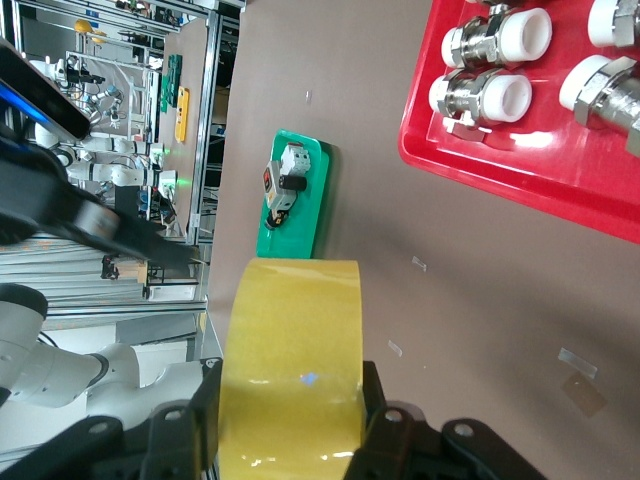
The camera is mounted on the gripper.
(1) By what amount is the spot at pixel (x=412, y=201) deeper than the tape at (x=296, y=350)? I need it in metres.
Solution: 0.375
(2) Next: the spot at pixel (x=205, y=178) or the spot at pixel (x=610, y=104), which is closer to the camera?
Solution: spot at pixel (x=610, y=104)
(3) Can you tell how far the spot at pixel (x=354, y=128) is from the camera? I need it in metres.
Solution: 0.654
